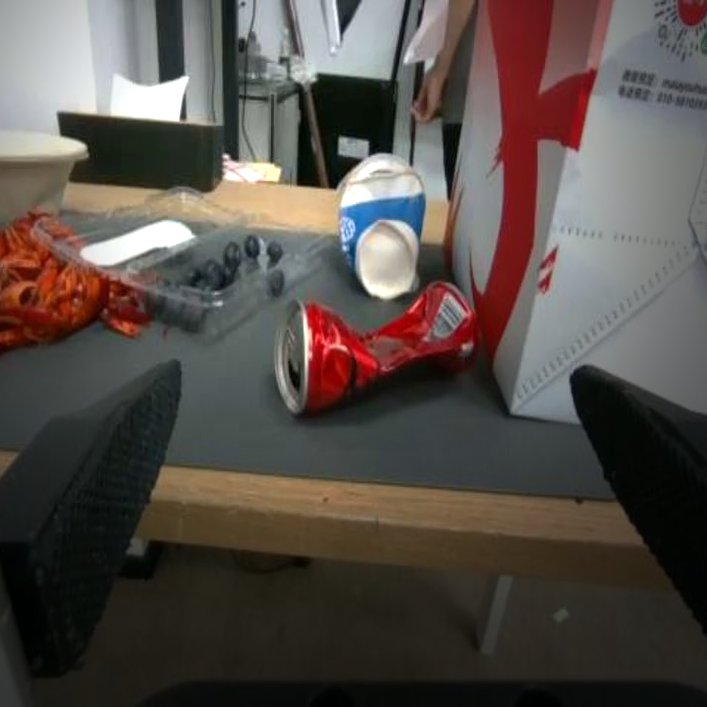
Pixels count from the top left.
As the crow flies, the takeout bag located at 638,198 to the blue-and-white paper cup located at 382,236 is 229 mm.
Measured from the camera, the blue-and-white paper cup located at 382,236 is 453 mm away.
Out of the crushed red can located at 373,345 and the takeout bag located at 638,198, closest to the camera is the takeout bag.
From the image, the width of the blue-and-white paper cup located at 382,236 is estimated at 87 mm.
